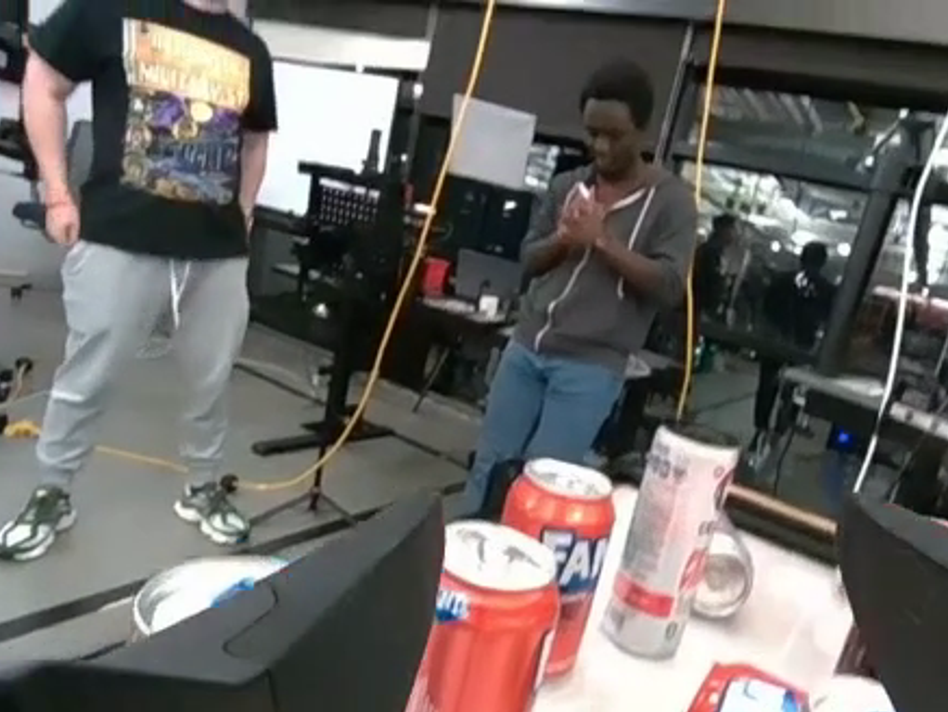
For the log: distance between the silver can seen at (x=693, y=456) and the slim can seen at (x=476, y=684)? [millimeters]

Around 218 millimeters

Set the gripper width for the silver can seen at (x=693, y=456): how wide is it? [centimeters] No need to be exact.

Around 5 centimeters

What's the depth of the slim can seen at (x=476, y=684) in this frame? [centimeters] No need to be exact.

Around 28 centimeters

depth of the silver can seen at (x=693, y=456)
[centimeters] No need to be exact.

Around 45 centimeters

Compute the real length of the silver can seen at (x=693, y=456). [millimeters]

Around 159 millimeters

